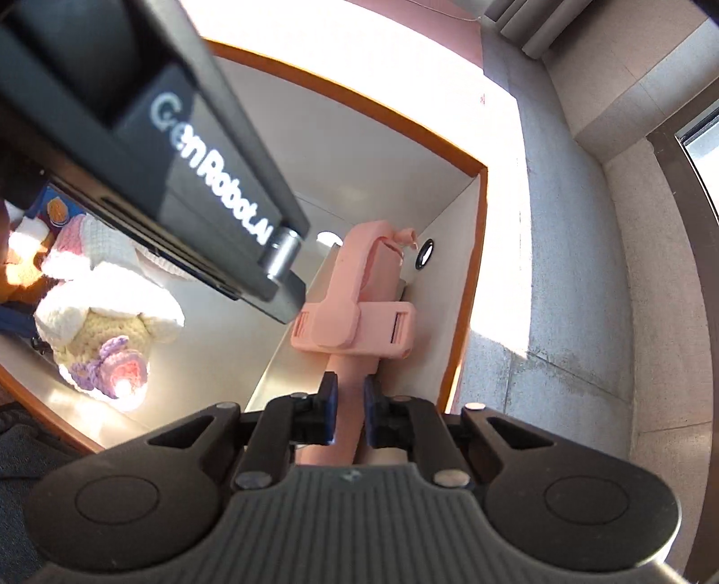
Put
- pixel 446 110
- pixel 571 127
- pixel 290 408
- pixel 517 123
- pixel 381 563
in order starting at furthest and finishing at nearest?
pixel 571 127
pixel 517 123
pixel 446 110
pixel 290 408
pixel 381 563

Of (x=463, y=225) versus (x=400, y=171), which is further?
(x=400, y=171)

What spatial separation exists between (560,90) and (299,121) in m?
0.85

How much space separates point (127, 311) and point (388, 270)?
0.486ft

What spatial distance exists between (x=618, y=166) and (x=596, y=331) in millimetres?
456

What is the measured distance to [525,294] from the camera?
0.33 m

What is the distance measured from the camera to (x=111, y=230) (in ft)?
0.54

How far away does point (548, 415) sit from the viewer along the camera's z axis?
11.72 inches

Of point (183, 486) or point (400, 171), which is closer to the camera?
point (183, 486)

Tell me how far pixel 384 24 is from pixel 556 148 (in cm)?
38.5

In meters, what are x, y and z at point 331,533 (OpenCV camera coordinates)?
(-0.003, 0.035, 0.043)

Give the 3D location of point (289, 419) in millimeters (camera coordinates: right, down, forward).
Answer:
(-16, 29, 80)

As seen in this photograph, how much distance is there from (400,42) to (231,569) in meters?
0.62

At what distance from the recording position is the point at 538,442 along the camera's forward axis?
67 mm

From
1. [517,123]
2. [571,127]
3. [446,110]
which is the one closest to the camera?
[446,110]

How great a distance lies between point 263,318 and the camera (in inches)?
8.92

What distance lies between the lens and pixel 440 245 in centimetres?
20.8

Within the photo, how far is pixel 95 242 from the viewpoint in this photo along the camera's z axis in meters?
0.15

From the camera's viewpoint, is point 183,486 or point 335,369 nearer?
point 183,486

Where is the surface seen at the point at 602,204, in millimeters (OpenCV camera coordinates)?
(481, -190, 499)

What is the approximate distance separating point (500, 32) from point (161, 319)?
1.07m

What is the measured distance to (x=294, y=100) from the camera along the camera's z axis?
17.8cm

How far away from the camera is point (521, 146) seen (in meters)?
0.44
